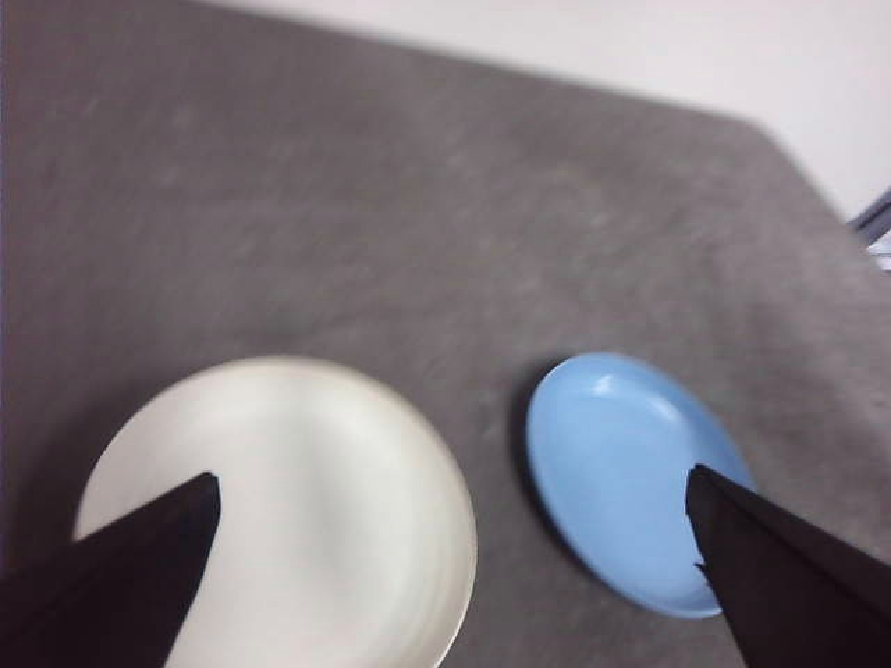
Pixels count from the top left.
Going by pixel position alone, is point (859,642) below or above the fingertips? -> below
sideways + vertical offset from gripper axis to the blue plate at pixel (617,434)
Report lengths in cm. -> 12.6 centimeters to the right; 17.7 centimeters down
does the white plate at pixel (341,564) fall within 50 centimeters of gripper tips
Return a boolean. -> true
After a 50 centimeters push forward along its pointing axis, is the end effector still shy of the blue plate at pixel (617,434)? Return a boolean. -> false
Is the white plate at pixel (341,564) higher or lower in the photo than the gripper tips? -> lower
